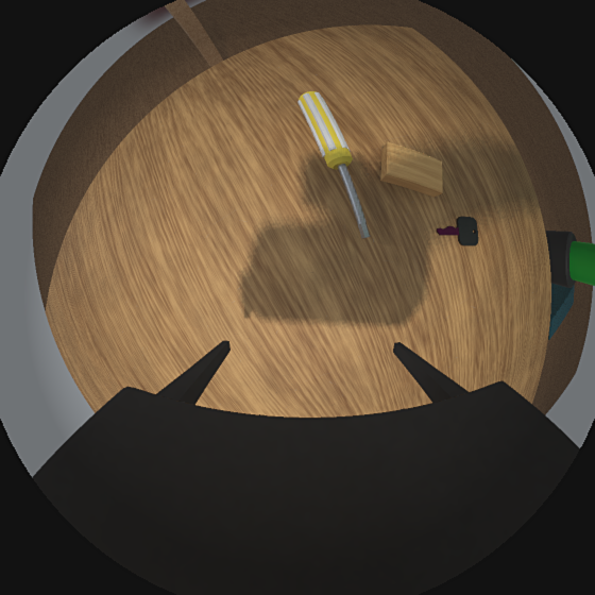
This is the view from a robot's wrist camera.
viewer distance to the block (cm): 10.5
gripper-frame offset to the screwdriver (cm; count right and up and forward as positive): (1.3, 13.1, 1.1)
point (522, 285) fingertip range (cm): 25.2
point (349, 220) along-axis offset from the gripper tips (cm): 3.1
